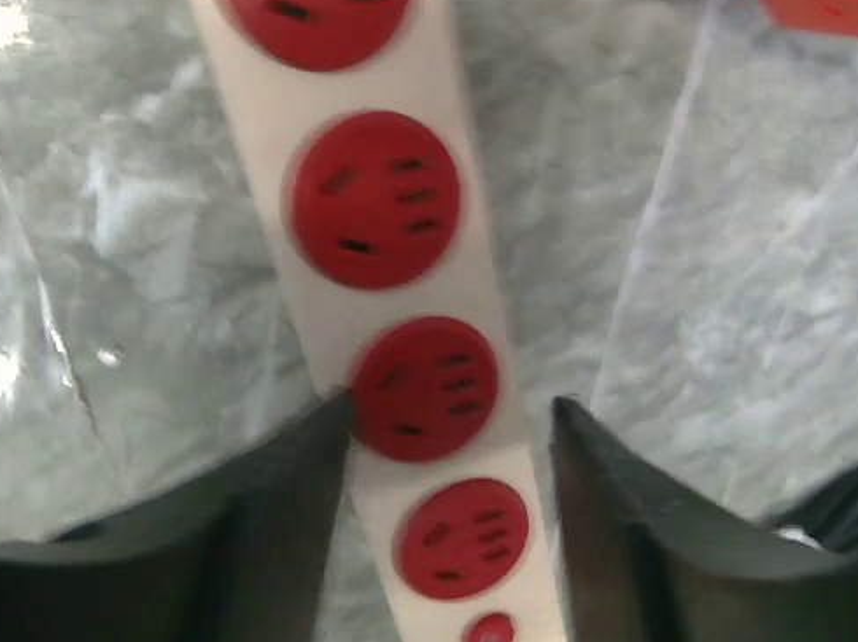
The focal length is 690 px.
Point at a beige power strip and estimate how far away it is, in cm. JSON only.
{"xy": [321, 0], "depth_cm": 12.3}
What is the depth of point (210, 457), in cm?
17.4
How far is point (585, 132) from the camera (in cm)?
19.0
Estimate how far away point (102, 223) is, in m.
0.147
